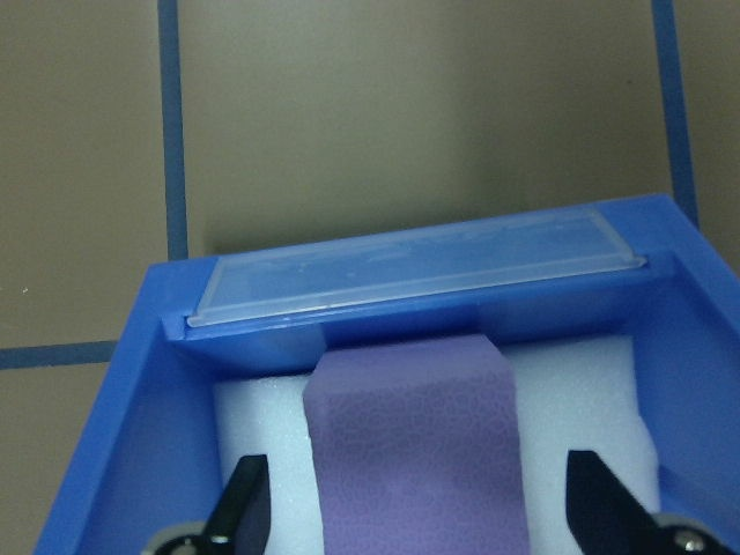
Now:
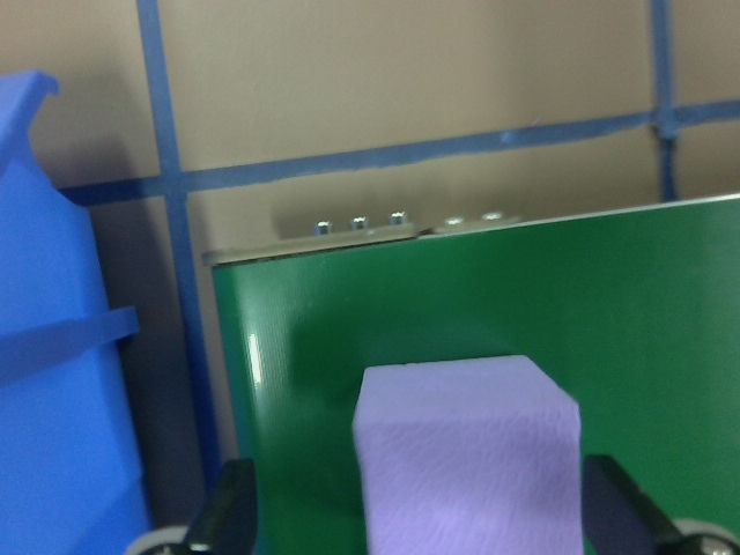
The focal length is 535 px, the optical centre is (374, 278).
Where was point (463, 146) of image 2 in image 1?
out of view
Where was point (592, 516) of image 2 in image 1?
on the gripper
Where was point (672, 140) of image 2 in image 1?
out of view
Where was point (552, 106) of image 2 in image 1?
out of view
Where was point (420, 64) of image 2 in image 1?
out of view
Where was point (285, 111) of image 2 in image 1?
out of view
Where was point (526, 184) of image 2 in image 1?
out of view
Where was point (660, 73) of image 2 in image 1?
out of view
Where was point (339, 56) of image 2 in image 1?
out of view
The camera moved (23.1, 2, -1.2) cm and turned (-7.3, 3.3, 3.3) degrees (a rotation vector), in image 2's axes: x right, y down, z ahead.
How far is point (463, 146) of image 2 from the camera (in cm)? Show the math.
Same point in image 1: out of view, so can't triangulate
Depth ≈ 26.1 cm
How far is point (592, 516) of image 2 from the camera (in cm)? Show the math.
Same point in image 1: it moves with the camera, so can't triangulate
Depth ≈ 13.4 cm
